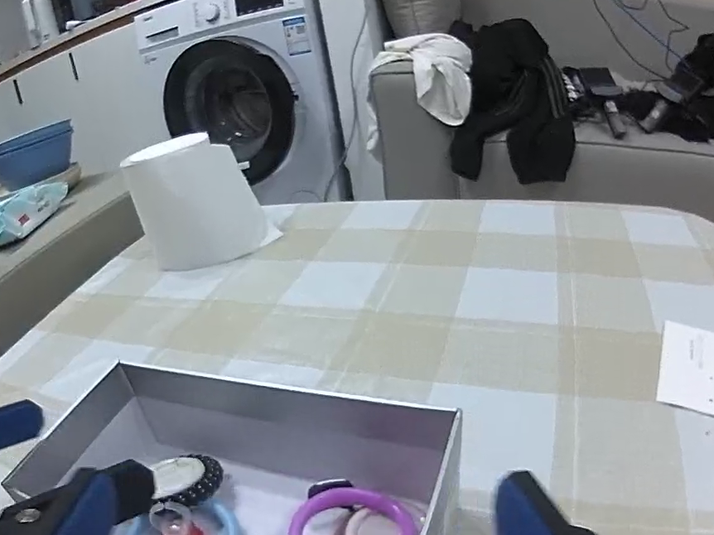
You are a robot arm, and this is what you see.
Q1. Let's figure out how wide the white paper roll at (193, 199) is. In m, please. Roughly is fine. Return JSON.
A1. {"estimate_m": 0.12}

